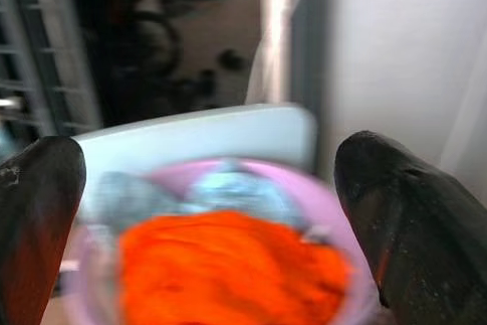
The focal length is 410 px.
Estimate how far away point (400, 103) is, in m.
0.86
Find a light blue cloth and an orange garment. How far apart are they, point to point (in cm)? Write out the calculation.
Light blue cloth: at (129, 200), depth ≈ 55.6 cm
Orange garment: at (227, 292), depth ≈ 41.2 cm
Gap across the image ≈ 13.9 cm
Depth gap = 55.6 - 41.2 = 14.4 cm
Distance = sqrt(gap across the image^2 + depth gap^2) = sqrt(13.9^2 + 14.4^2) = 20.0 cm
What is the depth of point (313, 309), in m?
0.41
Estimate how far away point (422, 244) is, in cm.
6.8
